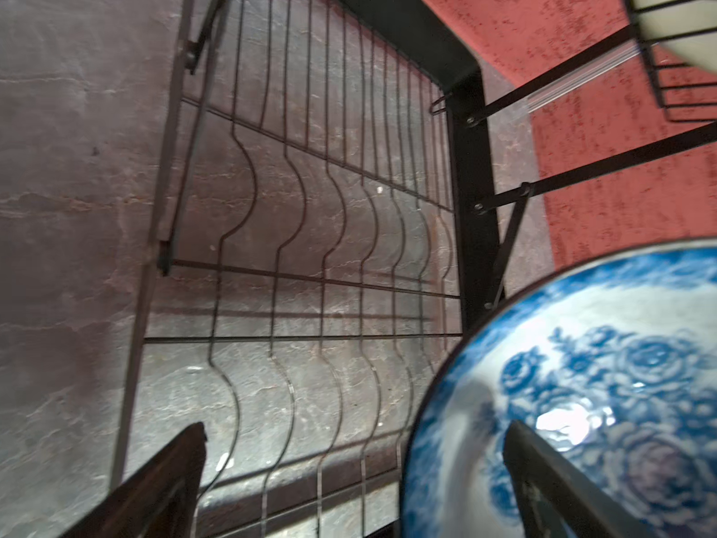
Determine how far the end effector tips are from the blue-white bowl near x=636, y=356. Use cm. Number only. -> 8.7
